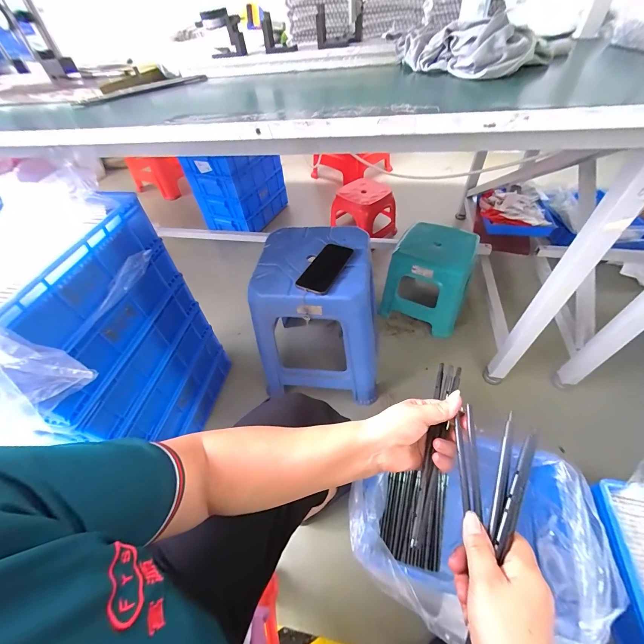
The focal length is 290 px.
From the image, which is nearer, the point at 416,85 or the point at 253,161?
the point at 416,85

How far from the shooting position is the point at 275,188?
1.491 metres

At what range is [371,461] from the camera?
326 mm

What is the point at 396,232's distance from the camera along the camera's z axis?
1.397 metres

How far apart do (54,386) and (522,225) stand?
4.540 ft

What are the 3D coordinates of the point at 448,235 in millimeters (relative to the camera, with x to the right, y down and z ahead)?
(417, -286, 955)

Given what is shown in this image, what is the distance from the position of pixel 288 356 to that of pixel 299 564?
613 millimetres

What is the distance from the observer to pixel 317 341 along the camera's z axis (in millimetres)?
1109

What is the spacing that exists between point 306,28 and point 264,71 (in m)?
0.252

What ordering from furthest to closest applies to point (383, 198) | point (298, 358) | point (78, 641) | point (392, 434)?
point (383, 198), point (298, 358), point (392, 434), point (78, 641)

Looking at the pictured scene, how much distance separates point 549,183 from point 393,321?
1008 millimetres

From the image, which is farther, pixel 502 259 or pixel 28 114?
pixel 502 259

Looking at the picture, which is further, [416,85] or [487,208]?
[487,208]

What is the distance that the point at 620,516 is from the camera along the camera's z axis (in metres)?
0.615

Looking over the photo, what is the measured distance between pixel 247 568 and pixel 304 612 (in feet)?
1.229

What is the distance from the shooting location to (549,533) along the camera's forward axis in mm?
571

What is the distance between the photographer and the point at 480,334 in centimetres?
101.6

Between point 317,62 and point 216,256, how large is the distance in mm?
986

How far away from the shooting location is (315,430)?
0.352 metres

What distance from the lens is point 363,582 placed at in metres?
0.649

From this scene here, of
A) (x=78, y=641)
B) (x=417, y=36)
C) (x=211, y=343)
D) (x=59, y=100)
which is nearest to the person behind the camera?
(x=78, y=641)

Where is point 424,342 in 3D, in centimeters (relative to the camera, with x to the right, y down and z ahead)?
(37.3, 7.6, 105.3)

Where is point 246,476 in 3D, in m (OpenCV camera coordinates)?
(-0.084, 0.169, 0.319)
